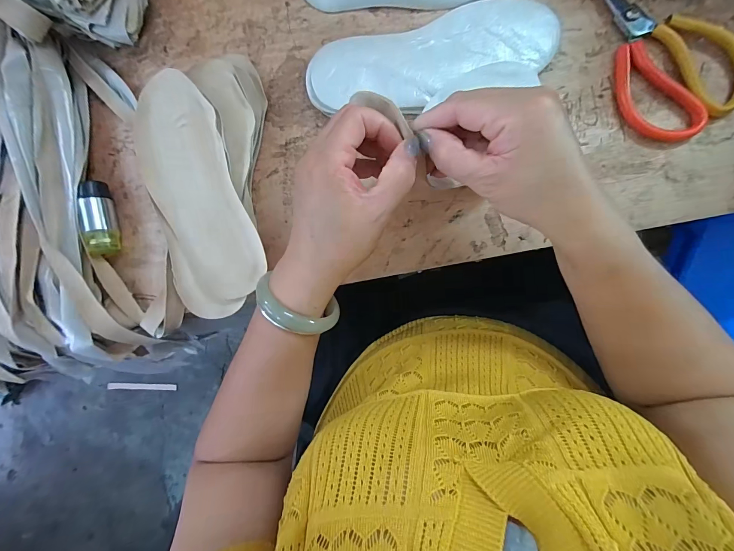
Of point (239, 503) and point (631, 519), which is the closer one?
point (631, 519)

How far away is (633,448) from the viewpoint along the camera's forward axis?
0.631 ft

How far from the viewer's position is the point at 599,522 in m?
0.17

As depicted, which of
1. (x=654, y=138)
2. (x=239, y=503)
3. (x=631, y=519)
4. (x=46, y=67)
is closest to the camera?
(x=631, y=519)

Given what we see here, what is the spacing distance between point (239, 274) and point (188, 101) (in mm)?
185

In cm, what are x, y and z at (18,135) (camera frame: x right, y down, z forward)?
(-36.9, -14.9, 34.5)

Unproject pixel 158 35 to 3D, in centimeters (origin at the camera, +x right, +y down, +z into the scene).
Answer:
(-24.2, -27.8, 37.8)

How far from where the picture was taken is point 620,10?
0.32 m

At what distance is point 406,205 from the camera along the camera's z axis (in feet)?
1.14

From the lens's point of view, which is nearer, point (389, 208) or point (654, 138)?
point (389, 208)

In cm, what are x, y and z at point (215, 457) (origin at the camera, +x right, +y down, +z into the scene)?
(-13.2, 15.7, 29.2)

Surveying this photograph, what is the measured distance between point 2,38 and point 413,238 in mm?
483

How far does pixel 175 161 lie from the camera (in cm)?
34.0

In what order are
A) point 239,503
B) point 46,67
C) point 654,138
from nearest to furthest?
1. point 239,503
2. point 654,138
3. point 46,67

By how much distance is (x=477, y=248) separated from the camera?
13.30 inches

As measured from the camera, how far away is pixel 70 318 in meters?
0.36

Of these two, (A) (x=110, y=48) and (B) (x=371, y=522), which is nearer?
(B) (x=371, y=522)

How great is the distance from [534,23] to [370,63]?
0.16 m

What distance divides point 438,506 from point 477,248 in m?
0.23

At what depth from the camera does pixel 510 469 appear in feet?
0.63

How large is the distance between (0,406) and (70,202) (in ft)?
4.83

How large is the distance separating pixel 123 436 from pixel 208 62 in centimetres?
133.6

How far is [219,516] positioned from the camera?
0.879 ft
